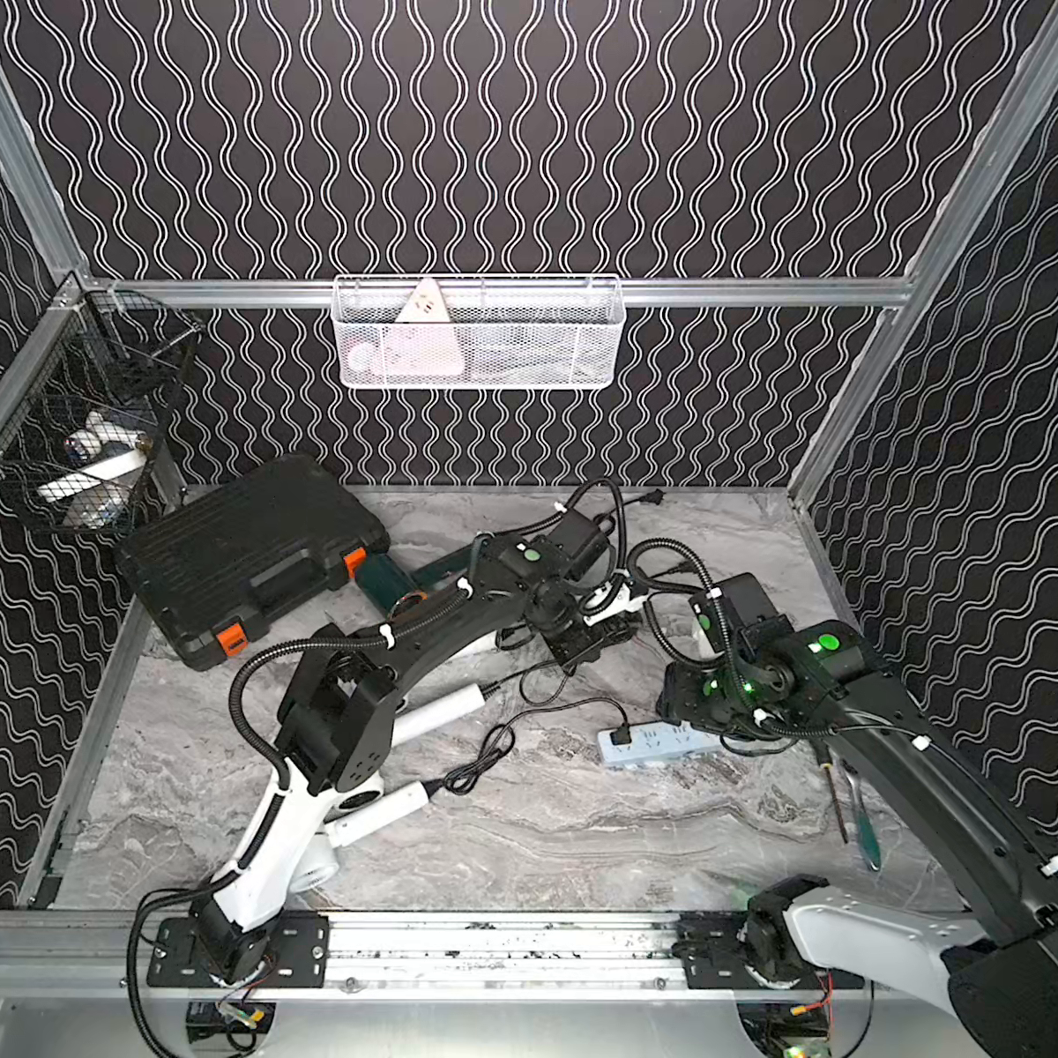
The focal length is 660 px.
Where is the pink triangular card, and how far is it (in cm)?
(423, 335), 93.3 cm
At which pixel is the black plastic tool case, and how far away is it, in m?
(215, 569), 1.029 m
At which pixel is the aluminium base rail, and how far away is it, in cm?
(22, 953), 76.1 cm
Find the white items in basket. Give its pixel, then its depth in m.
(110, 458), 0.779 m
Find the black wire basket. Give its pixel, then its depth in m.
(74, 447), 0.852 m
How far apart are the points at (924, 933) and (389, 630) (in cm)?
48.7
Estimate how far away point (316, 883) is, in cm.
80.4
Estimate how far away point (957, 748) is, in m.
0.88
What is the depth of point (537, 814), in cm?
86.4
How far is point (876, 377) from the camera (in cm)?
104.0
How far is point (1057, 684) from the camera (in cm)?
71.1
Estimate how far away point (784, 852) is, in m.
0.83
